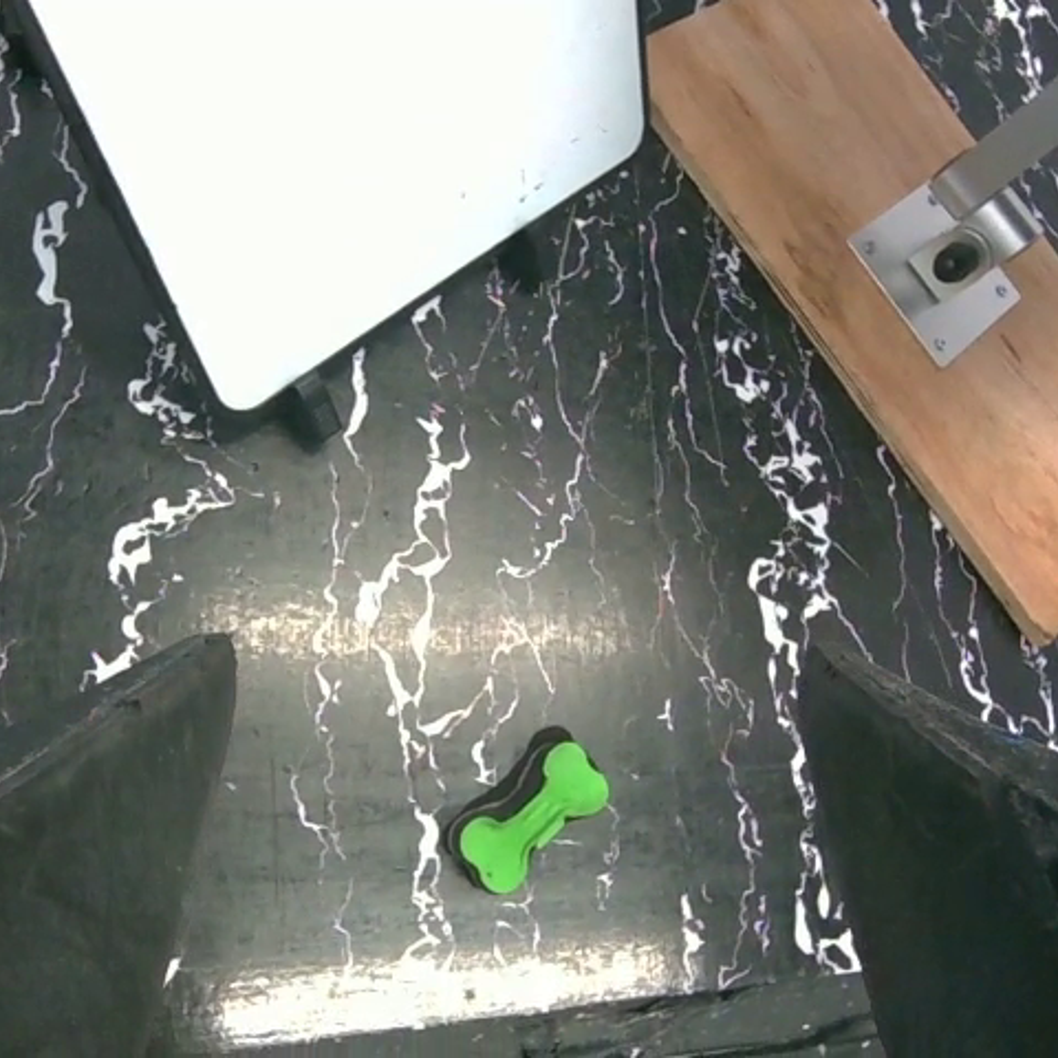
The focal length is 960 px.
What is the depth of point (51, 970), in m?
0.093
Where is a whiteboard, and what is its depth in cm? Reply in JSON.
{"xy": [344, 137], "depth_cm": 40.6}
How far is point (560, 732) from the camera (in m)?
0.459
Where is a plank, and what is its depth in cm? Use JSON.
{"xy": [805, 120], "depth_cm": 60.4}
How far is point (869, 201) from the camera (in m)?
0.605
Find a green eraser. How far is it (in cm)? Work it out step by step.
Pixel: (552, 792)
Edge pixels: (465, 870), (587, 754)
Apparent size = √((587 - 465)² + (870 - 754)²) = 168 px
Physical size ≈ 7.5 cm
Distance = focal length · physical size / apparent size = 960 · 7.5 / 168 = 42.9 cm
